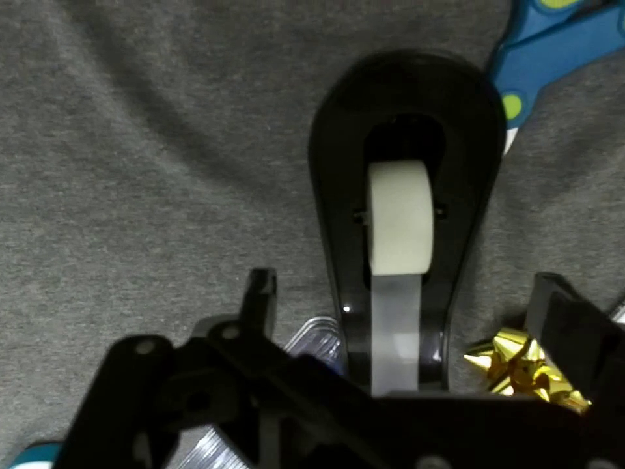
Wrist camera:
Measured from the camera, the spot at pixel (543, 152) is 8.4 in away.
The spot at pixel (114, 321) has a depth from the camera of 10.3 in.
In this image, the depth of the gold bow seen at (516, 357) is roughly 9.5 in.
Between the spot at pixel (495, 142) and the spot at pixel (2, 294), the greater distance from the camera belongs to the spot at pixel (2, 294).
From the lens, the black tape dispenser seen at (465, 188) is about 6.2 in away.
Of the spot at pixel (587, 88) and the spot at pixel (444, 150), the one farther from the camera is the spot at pixel (587, 88).
